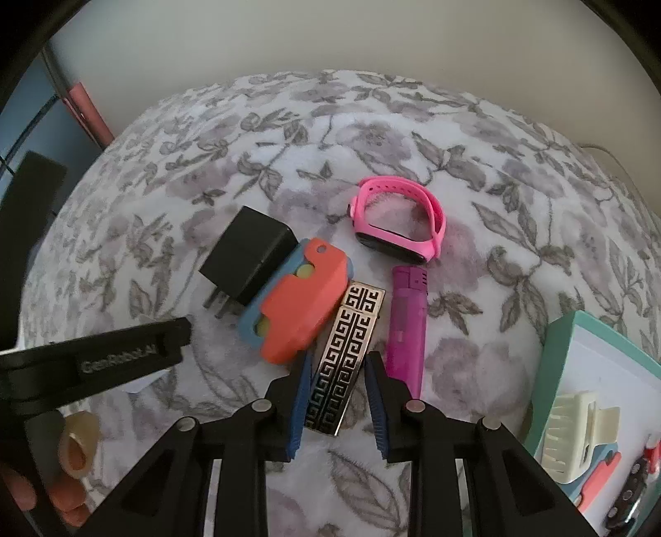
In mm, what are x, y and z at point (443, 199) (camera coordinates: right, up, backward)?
(79, 67, -167)

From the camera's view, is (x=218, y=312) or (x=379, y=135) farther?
(x=379, y=135)

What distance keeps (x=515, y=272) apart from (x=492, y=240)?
26 mm

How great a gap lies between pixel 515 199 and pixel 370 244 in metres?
0.132

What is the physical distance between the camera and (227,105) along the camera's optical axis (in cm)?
29.0

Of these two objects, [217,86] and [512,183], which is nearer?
[512,183]

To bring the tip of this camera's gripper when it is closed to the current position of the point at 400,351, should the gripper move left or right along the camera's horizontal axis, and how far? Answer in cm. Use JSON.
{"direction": "right", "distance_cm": 3.3}

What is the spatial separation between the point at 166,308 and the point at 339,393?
14.3cm

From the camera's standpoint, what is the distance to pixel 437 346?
13.2cm

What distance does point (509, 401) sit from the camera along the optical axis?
11.2 centimetres

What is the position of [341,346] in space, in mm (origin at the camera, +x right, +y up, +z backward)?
(3, -28, -126)

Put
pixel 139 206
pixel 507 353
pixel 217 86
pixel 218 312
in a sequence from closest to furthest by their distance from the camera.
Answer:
pixel 507 353 → pixel 218 312 → pixel 139 206 → pixel 217 86

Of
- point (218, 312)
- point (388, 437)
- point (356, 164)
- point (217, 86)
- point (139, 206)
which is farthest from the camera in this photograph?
point (217, 86)

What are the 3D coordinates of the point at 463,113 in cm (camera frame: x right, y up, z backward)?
(14.6, 20.2, -21.0)

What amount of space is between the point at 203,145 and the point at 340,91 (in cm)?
18.7

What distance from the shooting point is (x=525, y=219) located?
152mm

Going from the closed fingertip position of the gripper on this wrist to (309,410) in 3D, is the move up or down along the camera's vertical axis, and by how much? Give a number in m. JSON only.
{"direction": "down", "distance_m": 0.023}

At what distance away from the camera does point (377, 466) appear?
111 millimetres

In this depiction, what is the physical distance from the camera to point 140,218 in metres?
0.208

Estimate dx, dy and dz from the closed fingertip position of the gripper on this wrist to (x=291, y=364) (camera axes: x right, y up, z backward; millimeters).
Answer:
(-26, -5, -9)

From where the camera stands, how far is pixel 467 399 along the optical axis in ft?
0.386

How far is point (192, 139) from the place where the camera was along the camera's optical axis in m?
0.263

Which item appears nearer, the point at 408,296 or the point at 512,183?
the point at 408,296

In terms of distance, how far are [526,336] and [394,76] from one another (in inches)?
14.34

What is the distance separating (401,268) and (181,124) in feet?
1.411

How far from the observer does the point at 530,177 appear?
0.166m

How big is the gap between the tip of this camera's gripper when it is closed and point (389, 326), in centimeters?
3.3
